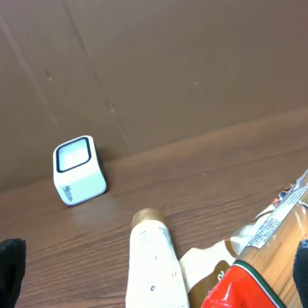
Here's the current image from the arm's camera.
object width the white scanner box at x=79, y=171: 9.4cm.
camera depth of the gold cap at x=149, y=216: 34.8cm.
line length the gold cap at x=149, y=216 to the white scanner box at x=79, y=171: 22.8cm.
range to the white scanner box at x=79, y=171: 52.4cm.
